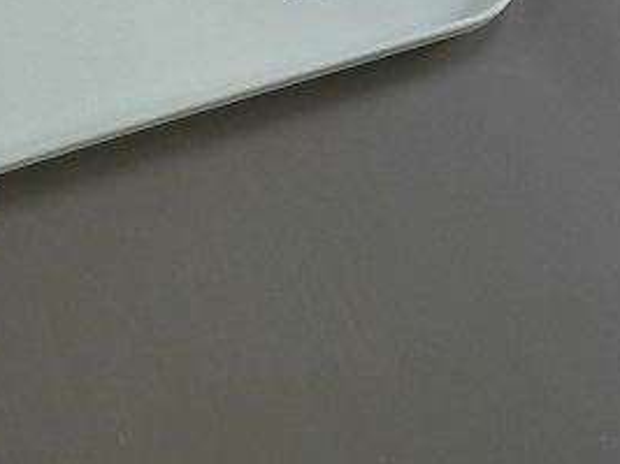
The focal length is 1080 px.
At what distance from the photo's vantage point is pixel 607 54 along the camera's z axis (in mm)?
405

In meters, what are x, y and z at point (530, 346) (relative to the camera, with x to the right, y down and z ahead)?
(0.076, 0.040, 0.369)

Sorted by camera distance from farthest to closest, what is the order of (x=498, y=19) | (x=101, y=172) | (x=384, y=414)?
1. (x=498, y=19)
2. (x=101, y=172)
3. (x=384, y=414)

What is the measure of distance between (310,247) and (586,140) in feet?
0.359

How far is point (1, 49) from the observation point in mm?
393

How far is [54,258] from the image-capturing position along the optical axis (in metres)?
0.372

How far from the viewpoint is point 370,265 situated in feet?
1.233

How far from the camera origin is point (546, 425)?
360 mm

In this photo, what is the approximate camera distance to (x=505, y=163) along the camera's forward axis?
0.390 m

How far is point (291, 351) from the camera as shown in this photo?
1.198 ft

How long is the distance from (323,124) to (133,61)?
69 mm

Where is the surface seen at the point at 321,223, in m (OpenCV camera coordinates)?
(0.004, -0.003, 0.380)

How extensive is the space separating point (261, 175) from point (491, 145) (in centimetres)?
8.3

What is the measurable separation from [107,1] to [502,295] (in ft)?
0.568

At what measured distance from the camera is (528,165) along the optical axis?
390 mm

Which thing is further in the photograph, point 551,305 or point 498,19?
point 498,19

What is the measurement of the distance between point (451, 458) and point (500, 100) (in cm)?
13.2

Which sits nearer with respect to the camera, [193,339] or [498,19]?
[193,339]

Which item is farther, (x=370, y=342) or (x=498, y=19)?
(x=498, y=19)

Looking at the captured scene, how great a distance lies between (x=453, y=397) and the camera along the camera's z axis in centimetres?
36.2

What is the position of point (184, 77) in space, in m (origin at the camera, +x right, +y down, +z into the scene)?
(-0.043, -0.053, 0.393)

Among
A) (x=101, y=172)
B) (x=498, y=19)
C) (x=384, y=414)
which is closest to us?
(x=384, y=414)

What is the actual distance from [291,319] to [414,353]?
0.143ft
